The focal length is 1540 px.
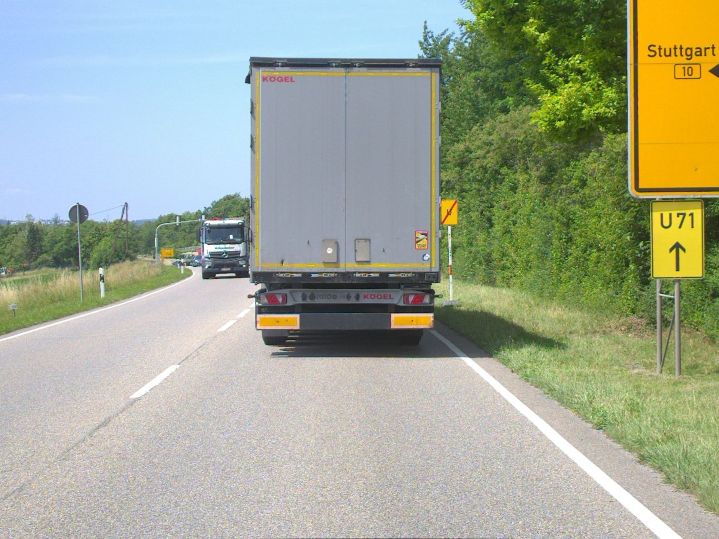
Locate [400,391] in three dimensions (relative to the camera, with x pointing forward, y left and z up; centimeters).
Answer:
(1611, -43, -127)

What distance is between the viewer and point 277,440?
12.1 meters

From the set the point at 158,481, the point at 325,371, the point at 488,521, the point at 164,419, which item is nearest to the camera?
the point at 488,521

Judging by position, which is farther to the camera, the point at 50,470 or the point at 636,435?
the point at 636,435

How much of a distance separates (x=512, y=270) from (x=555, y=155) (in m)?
4.85

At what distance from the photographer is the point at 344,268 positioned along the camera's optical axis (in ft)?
65.0

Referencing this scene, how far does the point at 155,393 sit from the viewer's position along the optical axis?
15847mm

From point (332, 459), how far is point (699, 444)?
2.66 metres

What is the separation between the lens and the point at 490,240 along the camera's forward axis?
53219 millimetres

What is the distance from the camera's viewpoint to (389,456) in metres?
11.2

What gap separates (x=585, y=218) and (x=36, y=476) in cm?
2747

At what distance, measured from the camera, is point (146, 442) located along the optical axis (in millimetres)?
11957

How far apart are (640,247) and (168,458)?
777 inches

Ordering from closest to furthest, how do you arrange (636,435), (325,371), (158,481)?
(158,481), (636,435), (325,371)

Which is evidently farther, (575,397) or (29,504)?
(575,397)

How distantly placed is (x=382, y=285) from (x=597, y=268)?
37.9 feet

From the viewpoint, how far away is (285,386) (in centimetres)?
1656

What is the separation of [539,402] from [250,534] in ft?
24.4

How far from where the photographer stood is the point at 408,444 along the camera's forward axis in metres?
11.9

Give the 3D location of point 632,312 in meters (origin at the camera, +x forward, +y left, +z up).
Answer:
(28.61, -5.07, -0.81)

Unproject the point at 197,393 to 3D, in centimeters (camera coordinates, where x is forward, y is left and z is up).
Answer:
(1578, 166, -126)

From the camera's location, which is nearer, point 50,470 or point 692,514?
point 692,514

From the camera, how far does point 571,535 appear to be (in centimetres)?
818
